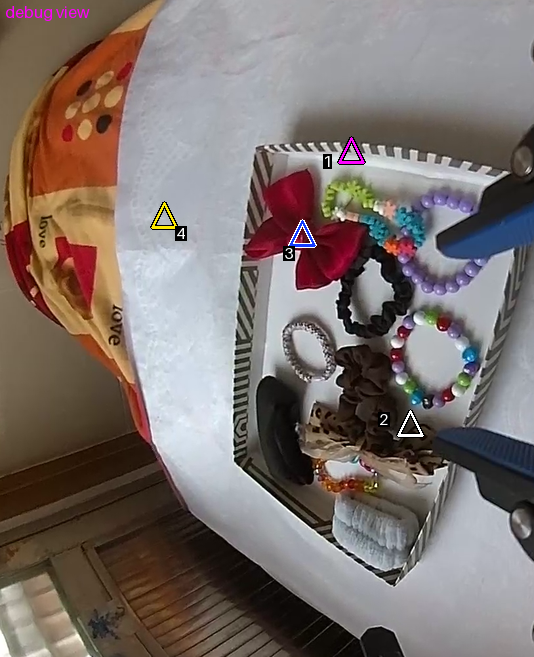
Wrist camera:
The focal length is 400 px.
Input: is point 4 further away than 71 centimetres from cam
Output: Nope.
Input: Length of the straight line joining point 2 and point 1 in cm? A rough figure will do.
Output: Around 21 centimetres.
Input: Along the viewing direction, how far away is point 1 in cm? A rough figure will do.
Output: Around 26 centimetres.
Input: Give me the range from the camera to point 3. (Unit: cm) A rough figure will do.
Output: Around 31 centimetres.
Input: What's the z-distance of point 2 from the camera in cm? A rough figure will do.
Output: Around 28 centimetres.
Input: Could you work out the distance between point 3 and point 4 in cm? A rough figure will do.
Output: Around 19 centimetres.
